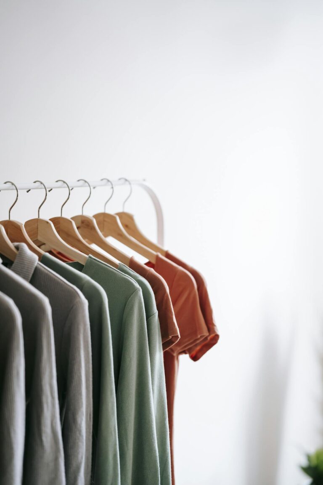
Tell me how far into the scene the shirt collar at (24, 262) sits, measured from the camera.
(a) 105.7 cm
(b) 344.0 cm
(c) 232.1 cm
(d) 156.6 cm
a
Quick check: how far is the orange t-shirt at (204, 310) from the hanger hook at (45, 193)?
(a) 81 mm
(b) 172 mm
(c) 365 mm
c
